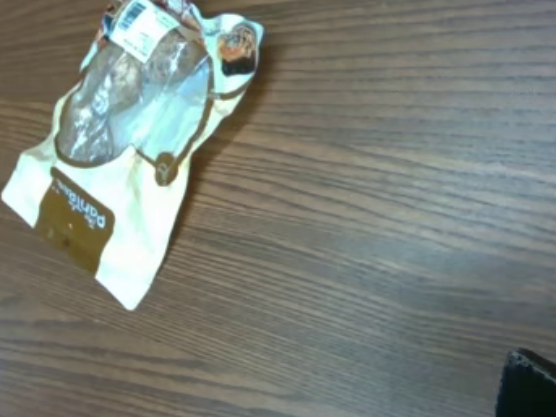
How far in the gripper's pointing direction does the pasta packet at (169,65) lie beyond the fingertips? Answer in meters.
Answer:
approx. 0.29 meters
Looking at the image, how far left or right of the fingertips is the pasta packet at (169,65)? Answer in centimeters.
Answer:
left: 5 centimeters
